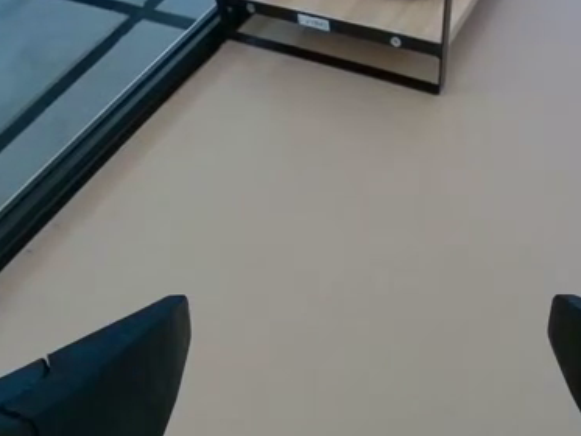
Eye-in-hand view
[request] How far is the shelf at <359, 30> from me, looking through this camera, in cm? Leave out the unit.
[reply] 37.9
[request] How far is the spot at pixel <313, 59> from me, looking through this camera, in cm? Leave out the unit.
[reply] 43.3
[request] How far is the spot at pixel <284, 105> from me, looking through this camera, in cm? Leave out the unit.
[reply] 40.6
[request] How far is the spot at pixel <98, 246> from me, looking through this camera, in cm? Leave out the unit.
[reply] 35.6
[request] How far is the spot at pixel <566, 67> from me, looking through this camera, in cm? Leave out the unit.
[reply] 38.6
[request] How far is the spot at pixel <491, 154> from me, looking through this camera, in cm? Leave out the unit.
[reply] 34.8
